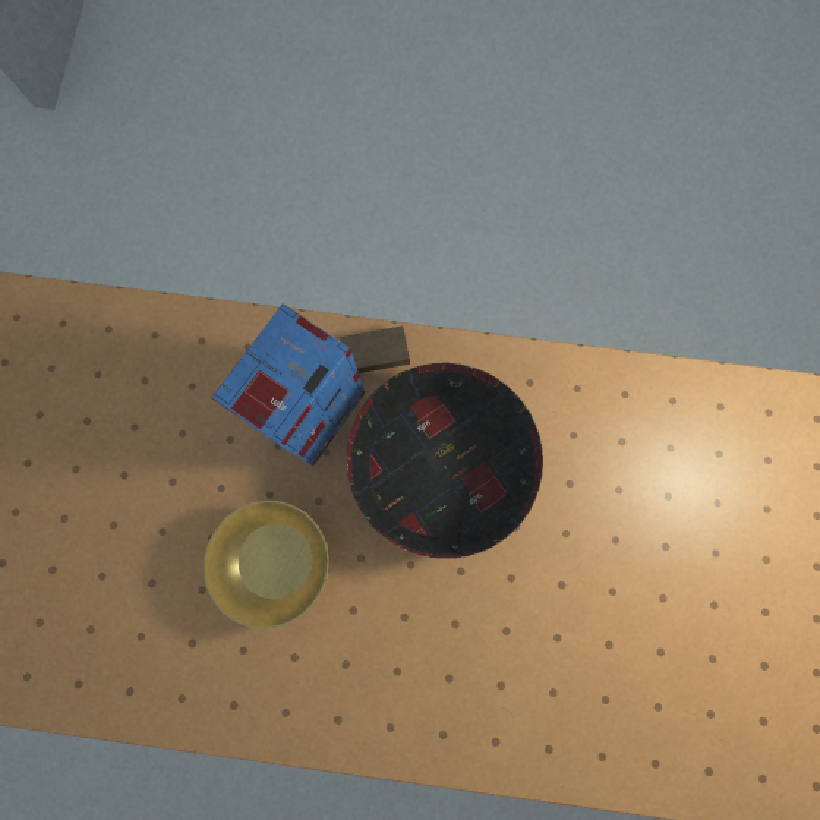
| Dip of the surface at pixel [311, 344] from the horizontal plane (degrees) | 0° |
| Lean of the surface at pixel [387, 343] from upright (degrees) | 90° |
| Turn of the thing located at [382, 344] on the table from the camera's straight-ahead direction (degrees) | 78° |
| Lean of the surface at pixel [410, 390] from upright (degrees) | 19° |
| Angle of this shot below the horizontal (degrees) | 79° |
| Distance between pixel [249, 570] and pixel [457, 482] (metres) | 0.255 meters |
